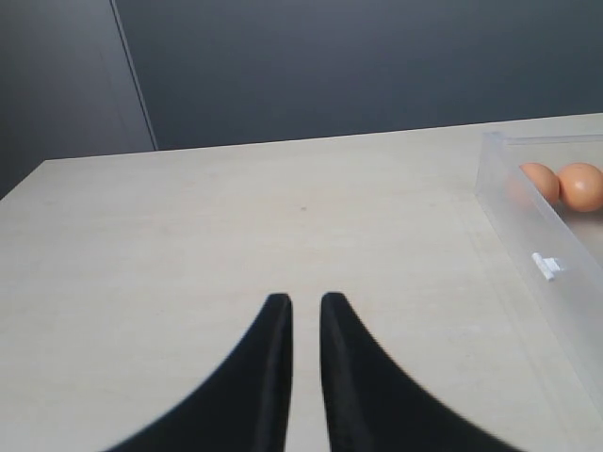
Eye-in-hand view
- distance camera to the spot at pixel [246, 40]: 38 inches
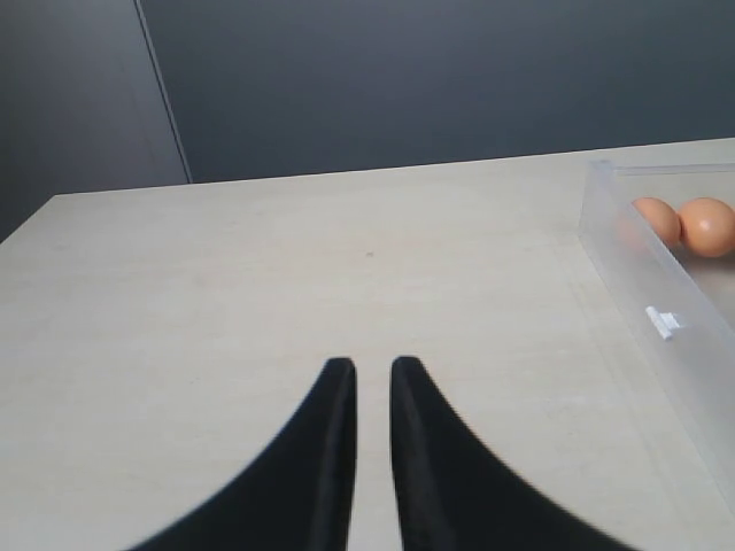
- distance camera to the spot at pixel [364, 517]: 12 inches
